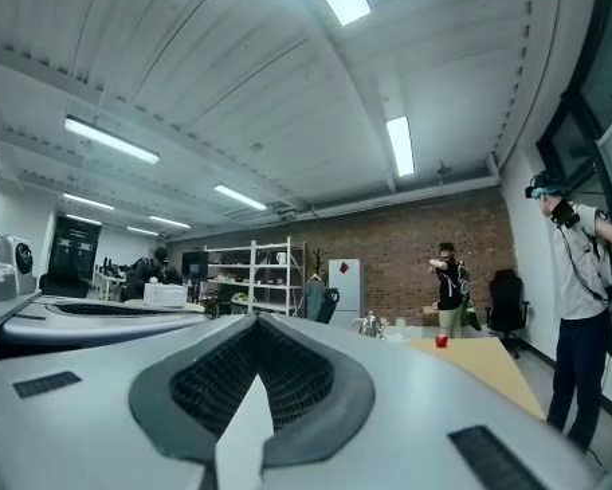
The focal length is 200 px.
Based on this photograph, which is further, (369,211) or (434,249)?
(369,211)

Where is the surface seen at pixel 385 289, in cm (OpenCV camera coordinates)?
(142.0, 79.3, 362.9)

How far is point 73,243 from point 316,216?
6977mm

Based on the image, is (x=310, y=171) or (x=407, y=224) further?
(x=407, y=224)

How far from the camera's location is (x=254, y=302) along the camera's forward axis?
170.10 inches

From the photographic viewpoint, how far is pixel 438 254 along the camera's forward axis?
329.1 cm

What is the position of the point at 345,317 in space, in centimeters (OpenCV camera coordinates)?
(65.2, 116.6, 329.7)

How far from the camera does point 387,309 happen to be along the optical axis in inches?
140.18

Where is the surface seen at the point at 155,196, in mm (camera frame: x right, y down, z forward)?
(-3347, -1022, 3654)

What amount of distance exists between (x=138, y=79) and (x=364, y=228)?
4.053m

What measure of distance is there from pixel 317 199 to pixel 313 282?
71.00 inches

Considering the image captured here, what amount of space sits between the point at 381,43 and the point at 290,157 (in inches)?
72.64

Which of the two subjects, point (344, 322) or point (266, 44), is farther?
point (344, 322)

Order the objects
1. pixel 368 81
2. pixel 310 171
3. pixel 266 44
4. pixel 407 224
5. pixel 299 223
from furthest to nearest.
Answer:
1. pixel 299 223
2. pixel 407 224
3. pixel 310 171
4. pixel 368 81
5. pixel 266 44

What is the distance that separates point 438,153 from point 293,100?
230.1 centimetres

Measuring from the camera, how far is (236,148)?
7.847 feet

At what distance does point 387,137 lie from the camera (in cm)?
233.3

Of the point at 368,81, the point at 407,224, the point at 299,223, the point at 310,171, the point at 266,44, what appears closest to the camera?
the point at 266,44

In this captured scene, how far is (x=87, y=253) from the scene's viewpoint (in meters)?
3.977

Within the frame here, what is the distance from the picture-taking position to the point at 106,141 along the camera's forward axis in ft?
4.432

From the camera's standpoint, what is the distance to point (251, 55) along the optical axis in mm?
1151

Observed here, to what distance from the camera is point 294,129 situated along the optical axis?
84.09 inches

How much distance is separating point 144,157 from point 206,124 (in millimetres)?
870
